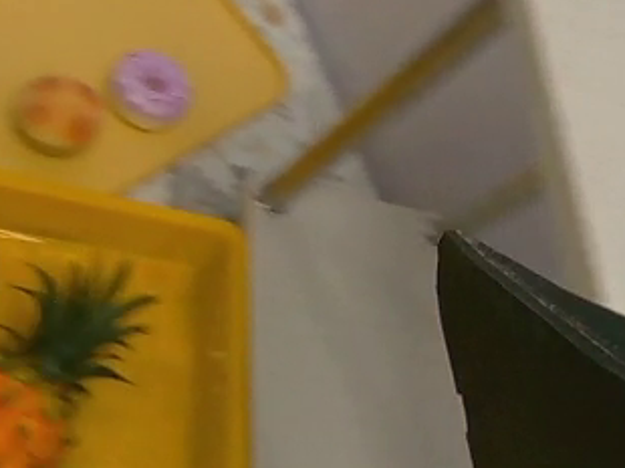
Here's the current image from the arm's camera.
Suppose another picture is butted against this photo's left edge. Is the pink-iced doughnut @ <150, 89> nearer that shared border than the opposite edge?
yes
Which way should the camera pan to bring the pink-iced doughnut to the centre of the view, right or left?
left
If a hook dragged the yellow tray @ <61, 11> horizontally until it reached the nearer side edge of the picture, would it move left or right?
left
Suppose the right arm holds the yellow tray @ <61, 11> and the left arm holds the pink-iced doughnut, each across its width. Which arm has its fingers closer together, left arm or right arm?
left arm
